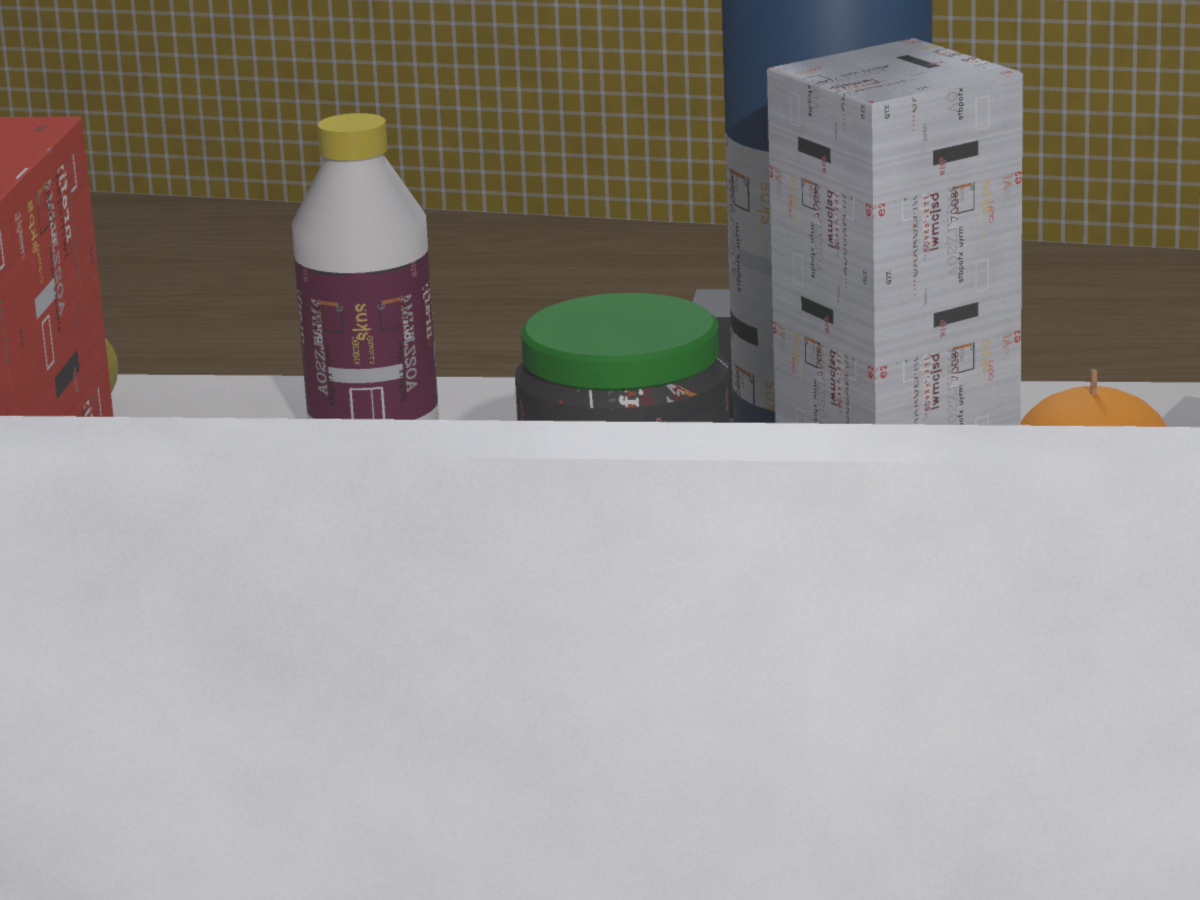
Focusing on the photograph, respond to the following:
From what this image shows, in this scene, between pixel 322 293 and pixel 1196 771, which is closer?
pixel 1196 771

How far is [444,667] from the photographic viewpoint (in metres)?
0.639

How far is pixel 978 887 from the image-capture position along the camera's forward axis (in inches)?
25.25

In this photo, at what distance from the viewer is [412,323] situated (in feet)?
4.666

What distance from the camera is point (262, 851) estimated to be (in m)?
0.661

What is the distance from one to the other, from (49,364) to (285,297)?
3.148 m

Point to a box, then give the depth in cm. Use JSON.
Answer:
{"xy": [896, 237], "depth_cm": 120.7}

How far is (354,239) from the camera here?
1.397 metres

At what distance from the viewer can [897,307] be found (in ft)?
3.995

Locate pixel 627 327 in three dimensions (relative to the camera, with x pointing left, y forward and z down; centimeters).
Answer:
(-1.1, 127.8, -4.9)

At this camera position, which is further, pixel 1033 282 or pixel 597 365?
pixel 1033 282

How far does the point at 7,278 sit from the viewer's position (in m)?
1.118

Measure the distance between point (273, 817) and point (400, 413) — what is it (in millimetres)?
780

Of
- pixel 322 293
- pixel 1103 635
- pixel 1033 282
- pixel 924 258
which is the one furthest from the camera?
pixel 1033 282

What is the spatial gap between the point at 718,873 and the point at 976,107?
61.3 cm

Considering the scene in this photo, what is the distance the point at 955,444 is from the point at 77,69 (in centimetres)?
424.6

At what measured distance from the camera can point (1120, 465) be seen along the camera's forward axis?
604 mm

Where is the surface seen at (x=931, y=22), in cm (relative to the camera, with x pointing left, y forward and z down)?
(-13.8, 132.1, -17.8)
